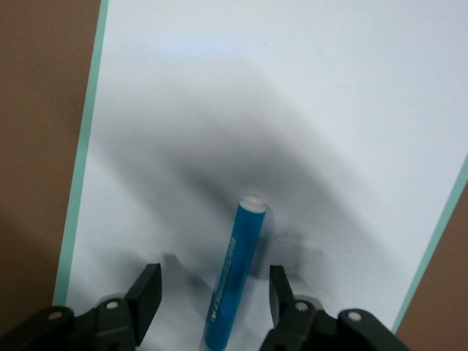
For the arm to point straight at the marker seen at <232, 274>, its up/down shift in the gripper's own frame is 0.4 cm up.
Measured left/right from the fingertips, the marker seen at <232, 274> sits 0.9 cm to the right.
